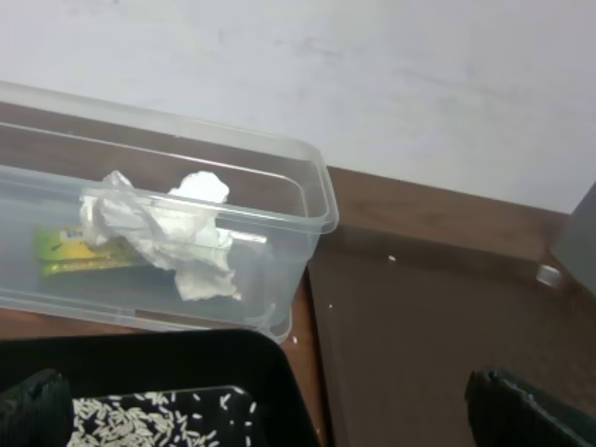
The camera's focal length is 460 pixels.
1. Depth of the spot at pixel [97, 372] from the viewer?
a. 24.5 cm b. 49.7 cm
a
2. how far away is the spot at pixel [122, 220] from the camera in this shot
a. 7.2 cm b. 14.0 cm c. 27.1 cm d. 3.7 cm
c
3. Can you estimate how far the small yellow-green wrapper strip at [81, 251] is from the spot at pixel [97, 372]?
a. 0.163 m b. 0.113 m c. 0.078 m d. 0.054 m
c
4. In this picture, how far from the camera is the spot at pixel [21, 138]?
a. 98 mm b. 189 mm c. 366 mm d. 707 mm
c
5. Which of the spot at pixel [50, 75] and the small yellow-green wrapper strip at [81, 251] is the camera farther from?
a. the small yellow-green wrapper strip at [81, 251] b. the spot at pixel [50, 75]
b
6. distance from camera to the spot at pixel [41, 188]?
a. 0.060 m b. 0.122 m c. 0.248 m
c
